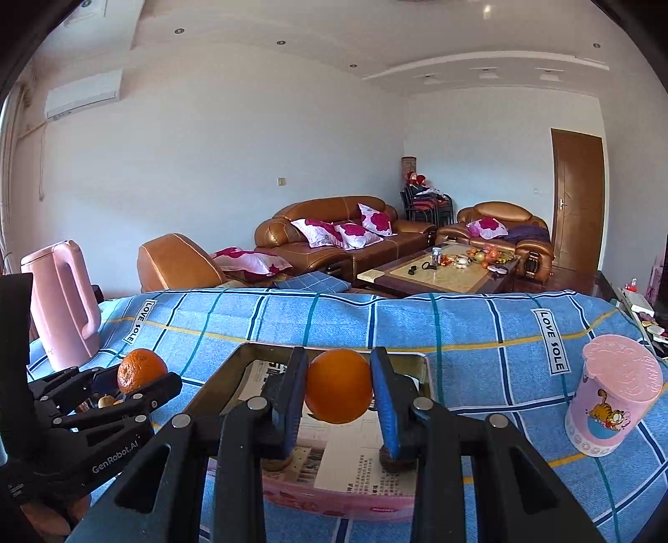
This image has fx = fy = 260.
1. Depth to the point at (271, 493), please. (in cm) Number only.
12.6
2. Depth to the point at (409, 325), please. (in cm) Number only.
29.3
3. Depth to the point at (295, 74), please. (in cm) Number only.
229.5
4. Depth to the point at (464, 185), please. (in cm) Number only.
350.8
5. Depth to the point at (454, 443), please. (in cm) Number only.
5.5
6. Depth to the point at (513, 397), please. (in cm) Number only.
20.6
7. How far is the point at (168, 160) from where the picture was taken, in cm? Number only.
171.6
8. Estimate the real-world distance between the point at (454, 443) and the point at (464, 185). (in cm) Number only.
433.2
